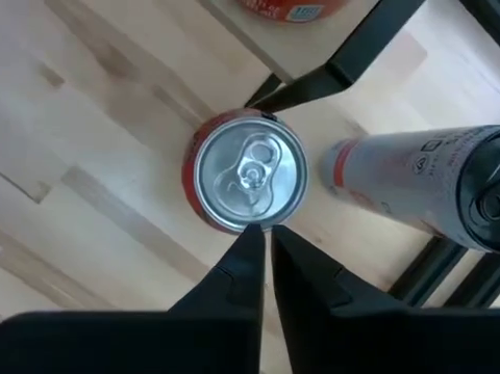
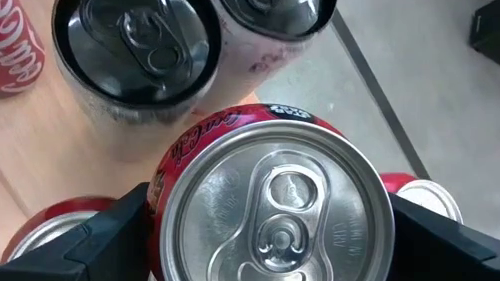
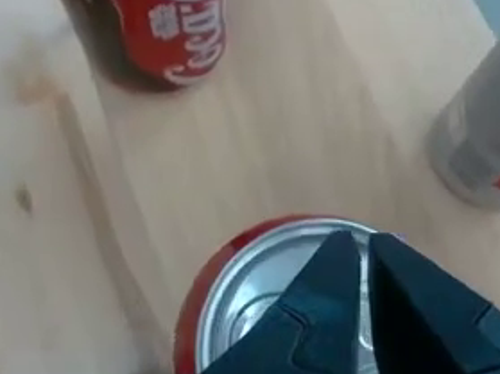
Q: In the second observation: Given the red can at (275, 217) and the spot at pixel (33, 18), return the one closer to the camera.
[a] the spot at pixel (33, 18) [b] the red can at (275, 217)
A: b
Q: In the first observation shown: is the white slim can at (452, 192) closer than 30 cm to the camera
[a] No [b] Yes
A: b
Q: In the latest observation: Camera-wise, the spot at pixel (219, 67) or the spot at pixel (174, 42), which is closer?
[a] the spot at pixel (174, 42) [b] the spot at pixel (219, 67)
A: a
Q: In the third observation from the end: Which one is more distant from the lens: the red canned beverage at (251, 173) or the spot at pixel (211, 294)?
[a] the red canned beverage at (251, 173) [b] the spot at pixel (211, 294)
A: a
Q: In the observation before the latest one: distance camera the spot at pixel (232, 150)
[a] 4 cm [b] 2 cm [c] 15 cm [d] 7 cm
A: d
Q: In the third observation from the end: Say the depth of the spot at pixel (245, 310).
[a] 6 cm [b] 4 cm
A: a
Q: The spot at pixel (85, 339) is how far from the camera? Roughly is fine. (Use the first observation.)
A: 3 cm
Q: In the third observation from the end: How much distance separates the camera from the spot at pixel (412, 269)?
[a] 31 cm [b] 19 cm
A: a
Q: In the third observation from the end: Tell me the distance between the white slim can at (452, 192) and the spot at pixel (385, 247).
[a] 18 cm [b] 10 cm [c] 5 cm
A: a
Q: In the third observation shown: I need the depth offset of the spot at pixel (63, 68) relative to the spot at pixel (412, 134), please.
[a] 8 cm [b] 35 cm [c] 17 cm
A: c
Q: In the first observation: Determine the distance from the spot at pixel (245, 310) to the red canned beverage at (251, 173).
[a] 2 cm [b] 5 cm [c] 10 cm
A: c
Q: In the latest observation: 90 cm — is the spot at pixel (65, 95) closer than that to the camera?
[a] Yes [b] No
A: a
